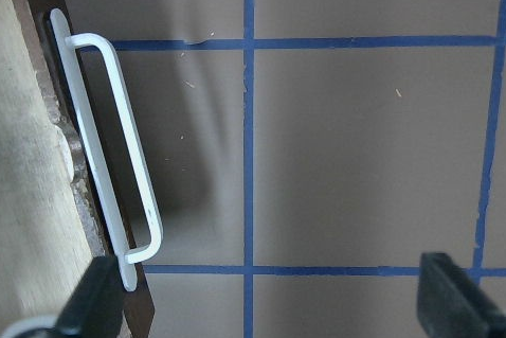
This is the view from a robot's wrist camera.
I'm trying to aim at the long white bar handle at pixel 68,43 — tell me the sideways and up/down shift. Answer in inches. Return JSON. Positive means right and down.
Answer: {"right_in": -5, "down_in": -3}
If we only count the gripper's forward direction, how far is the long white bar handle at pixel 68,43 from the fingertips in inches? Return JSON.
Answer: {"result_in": 8}
